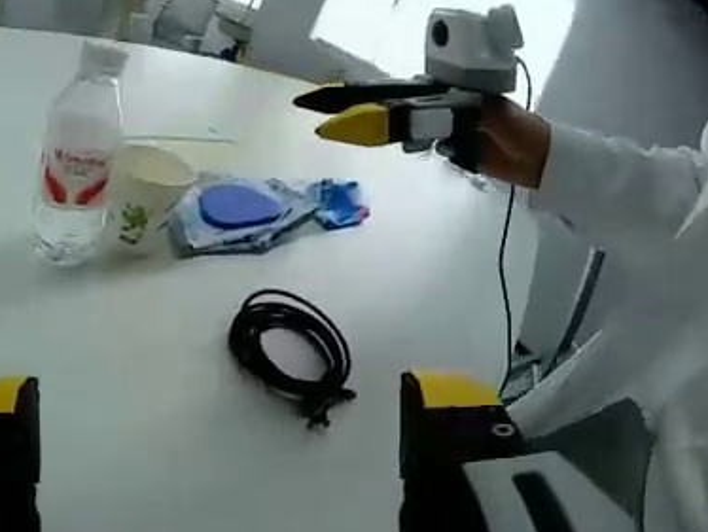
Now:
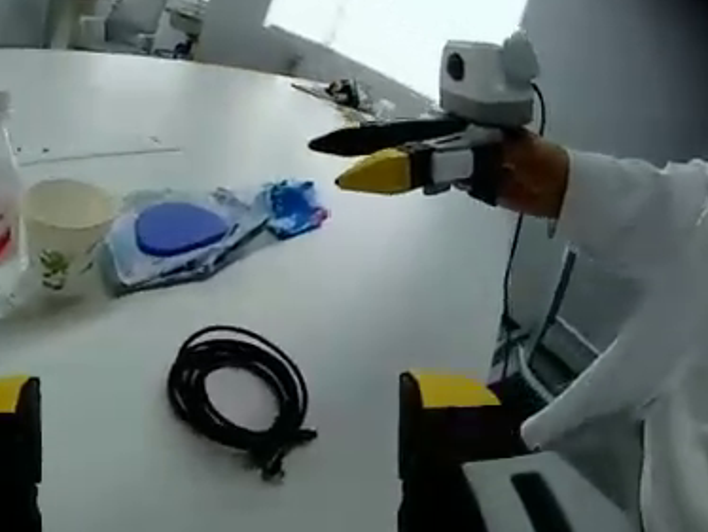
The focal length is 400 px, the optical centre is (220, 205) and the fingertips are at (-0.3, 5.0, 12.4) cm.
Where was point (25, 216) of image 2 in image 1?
[116, 171]
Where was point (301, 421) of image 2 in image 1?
[344, 381]
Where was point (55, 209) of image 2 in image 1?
[144, 167]
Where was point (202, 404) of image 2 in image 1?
[259, 355]
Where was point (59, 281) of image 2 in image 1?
[136, 235]
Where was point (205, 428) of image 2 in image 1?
[262, 375]
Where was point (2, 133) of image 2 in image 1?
[114, 90]
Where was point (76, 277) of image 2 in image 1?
[152, 233]
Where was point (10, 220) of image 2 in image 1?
[108, 169]
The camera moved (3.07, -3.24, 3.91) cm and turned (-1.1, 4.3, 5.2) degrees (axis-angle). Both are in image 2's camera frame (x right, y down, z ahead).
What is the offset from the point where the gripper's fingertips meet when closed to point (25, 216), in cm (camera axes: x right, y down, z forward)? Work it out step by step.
In image 1: (116, 171)
Lens distortion: too large to triangulate
Depth ≈ 26.1 cm
Right of the camera ≈ -13.9 cm
Down from the camera ≈ 0.8 cm
From the fingertips = (right, down, depth) − fingertips = (-13.9, 0.8, 26.1) − (-0.3, 5.0, 12.4) = (-13.6, -4.2, 13.7) cm
If I closed now, would that point be between the fingertips? no
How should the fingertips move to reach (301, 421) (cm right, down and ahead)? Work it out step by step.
In image 1: (344, 381)
Lens distortion: too large to triangulate
Depth ≈ 25.6 cm
Right of the camera ≈ 5.9 cm
Down from the camera ≈ 15.7 cm
From the fingertips = (right, down, depth) − fingertips = (5.9, 15.7, 25.6) − (-0.3, 5.0, 12.4) = (6.2, 10.7, 13.2) cm
If I closed now, would that point be between the fingertips? no
